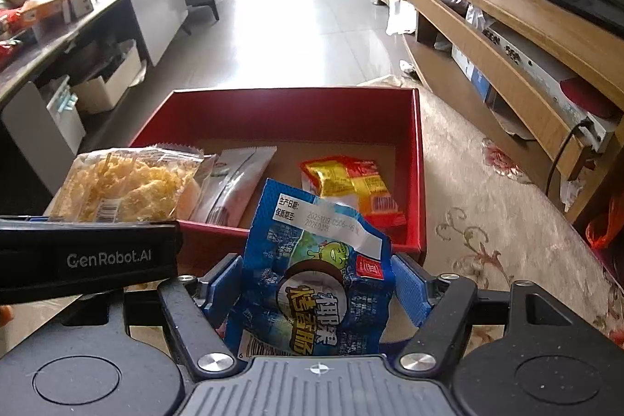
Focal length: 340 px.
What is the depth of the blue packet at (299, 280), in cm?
12.7
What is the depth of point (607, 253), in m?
0.313
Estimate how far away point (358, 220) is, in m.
0.130
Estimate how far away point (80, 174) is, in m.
0.158
